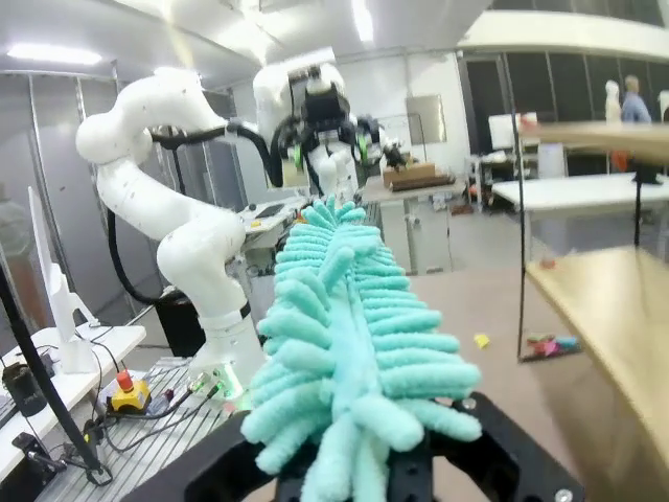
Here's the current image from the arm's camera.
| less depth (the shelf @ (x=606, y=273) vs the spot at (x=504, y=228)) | The shelf @ (x=606, y=273) |
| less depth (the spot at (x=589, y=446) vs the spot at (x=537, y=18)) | The spot at (x=589, y=446) |
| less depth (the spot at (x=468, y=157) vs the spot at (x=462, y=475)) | The spot at (x=462, y=475) |
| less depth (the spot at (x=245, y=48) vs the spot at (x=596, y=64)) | The spot at (x=245, y=48) |
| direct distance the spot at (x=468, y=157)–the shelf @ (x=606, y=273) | 6.29 m |
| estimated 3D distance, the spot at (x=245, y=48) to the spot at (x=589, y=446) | 4.94 m |
